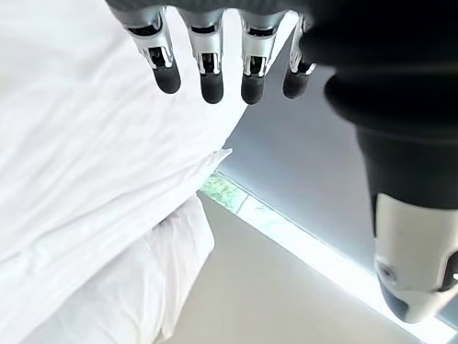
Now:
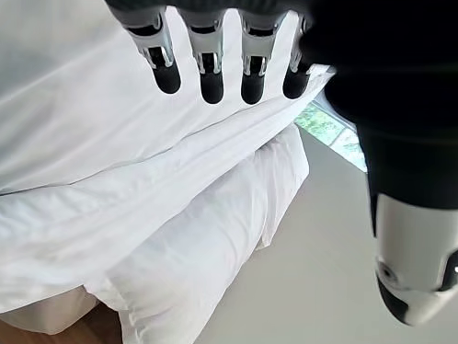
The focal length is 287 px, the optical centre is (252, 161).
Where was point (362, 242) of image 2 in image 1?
[271, 311]
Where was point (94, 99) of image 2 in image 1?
out of view
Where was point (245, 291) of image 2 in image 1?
out of view
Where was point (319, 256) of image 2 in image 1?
[227, 337]
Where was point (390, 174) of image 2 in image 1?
on the gripper
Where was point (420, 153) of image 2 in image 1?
on the gripper
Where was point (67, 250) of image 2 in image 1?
out of view
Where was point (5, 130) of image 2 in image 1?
out of view
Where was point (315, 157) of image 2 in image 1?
[220, 227]
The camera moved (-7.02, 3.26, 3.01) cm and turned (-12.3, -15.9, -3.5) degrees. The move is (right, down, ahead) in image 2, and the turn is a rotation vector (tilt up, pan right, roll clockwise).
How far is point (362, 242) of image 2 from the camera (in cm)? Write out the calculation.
Match in image 1: (271, 311)
Lens distortion: small
Without the rotation = (271, 311) rotated by (12.3, 15.9, 3.5) degrees = (342, 248)
Parallax in x = 342 - 362 = -20 px
Pixels from centre = 342 - 252 = 90 px
Depth = (focal length * move right - pixels from centre * move ahead) / parallax = (287 * (-7.02) - 90 * 3.01) / (-20) = (-2014.74 - 270.9) / (-20) = -2285.64 / (-20) = 114.3 cm
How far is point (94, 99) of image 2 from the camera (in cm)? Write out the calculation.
Match in image 1: out of view, so can't triangulate
Estimated depth: about 26.1 cm
